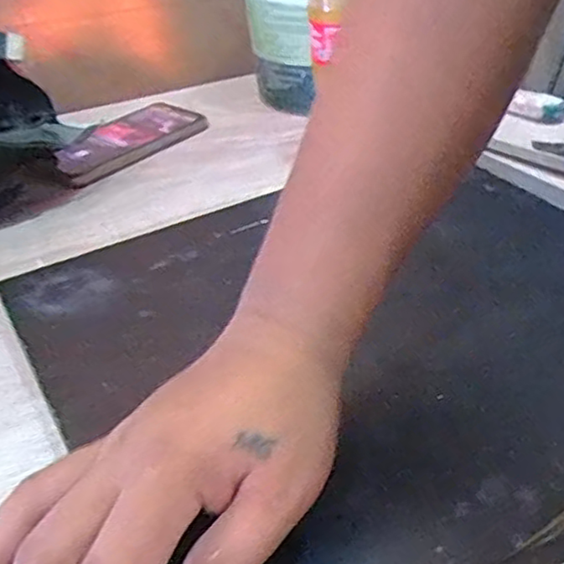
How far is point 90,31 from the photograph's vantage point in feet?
2.571

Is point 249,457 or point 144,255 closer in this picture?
point 249,457

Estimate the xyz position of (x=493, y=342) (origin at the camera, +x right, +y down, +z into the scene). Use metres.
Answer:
(0.126, 0.036, 0.377)

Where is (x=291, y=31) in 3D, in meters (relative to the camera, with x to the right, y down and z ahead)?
(0.011, -0.244, 0.657)

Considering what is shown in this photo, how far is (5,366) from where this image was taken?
426 millimetres

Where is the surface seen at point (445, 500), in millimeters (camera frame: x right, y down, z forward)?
(74, 99, 284)

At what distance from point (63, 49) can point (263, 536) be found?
0.702 metres

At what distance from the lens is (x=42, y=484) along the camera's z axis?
0.254 m

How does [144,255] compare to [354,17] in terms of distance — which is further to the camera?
[144,255]

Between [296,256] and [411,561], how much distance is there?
13.8cm

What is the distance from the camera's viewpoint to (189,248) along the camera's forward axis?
479 millimetres

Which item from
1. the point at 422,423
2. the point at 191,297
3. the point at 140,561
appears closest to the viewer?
the point at 140,561

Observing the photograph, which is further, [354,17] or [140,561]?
[354,17]

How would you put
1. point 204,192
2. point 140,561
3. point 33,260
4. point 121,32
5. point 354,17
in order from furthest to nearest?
1. point 121,32
2. point 204,192
3. point 33,260
4. point 354,17
5. point 140,561

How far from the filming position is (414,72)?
0.895 ft

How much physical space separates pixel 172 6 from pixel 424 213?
0.640m

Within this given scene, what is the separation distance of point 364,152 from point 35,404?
0.245 meters

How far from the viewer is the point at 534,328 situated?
1.264ft

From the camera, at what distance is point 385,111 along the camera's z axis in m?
0.275

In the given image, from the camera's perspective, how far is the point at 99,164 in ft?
2.066

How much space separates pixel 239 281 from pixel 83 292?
10.0cm

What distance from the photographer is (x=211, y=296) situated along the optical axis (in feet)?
1.425

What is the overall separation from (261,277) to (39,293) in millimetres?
217
